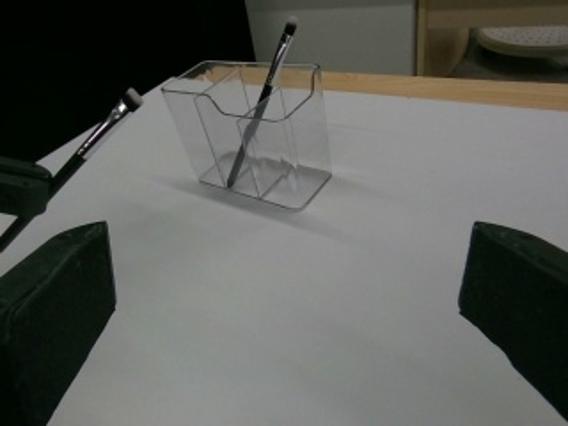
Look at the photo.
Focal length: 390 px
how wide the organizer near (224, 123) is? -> 0.134 meters
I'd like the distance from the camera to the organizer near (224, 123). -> 0.303 meters
